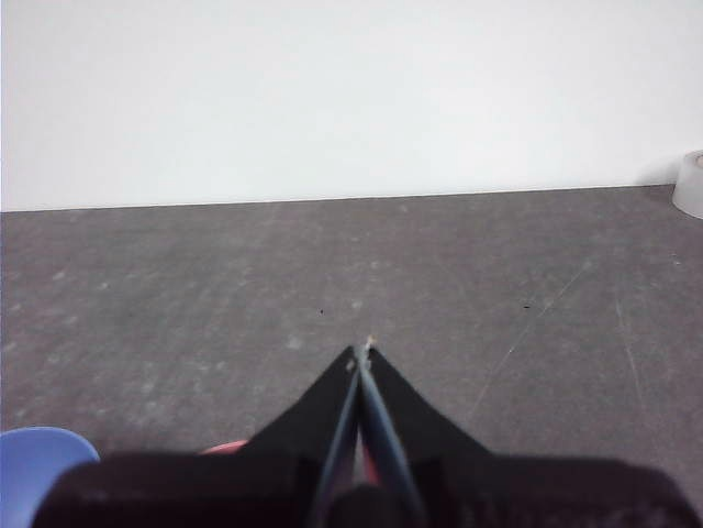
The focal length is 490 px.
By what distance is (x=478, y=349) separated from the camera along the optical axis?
49.3 cm

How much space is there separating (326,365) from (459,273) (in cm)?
21.1

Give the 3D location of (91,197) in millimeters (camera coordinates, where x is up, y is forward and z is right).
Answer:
(108, 828, -447)

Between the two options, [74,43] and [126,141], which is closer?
[74,43]

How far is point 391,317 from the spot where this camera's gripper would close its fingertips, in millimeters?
413

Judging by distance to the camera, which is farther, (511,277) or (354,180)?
(354,180)

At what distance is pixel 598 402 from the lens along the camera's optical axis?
429mm

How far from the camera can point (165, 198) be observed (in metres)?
0.824

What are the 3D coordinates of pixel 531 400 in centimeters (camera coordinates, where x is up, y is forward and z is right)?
(-12.1, 43.5, 14.9)

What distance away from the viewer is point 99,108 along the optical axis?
0.747 metres

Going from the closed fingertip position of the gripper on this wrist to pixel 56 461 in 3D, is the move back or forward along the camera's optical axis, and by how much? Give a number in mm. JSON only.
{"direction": "forward", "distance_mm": 229}

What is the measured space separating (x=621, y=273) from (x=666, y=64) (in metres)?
0.321

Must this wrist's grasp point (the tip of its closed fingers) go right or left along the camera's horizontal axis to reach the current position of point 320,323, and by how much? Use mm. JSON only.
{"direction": "left", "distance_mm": 44}

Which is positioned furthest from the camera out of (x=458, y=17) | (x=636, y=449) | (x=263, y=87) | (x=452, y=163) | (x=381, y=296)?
(x=452, y=163)

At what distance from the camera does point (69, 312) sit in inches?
23.23

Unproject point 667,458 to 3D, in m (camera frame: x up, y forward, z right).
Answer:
(-0.150, 0.380, 0.235)

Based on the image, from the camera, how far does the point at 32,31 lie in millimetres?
691

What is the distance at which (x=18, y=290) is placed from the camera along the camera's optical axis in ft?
2.089

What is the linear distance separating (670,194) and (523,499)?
823 mm

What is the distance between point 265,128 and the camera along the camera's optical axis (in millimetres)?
753

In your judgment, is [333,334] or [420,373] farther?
[333,334]

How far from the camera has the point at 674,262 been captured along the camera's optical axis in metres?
0.589

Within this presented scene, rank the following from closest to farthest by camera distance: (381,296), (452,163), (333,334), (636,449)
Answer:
(636,449) → (333,334) → (381,296) → (452,163)

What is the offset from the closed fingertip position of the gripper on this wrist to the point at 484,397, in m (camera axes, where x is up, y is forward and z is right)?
(-0.094, 0.308, 0.111)

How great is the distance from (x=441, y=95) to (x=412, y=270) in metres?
0.273

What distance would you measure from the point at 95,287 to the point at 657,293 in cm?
66.7

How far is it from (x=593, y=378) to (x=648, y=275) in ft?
0.629
